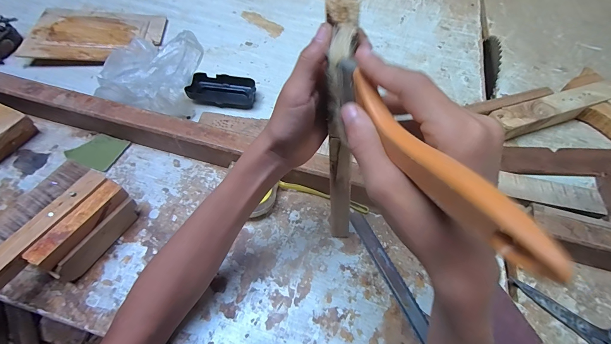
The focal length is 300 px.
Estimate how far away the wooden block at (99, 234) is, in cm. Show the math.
Endpoints: (59, 279), (136, 203)
Real size ≈ 12.7 cm
Size in the image = √((136 - 59)² + (279 - 203)²) = 108 px
Distance from the camera = focal length · real size / size in the image = 300 · 12.7 / 108 = 35.3 cm
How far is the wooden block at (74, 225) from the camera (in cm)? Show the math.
Endpoints: (33, 265), (118, 184)
Real size ≈ 12.8 cm
Size in the image = √((118 - 33)² + (265 - 184)²) = 117 px
Distance from the camera = focal length · real size / size in the image = 300 · 12.8 / 117 = 32.8 cm
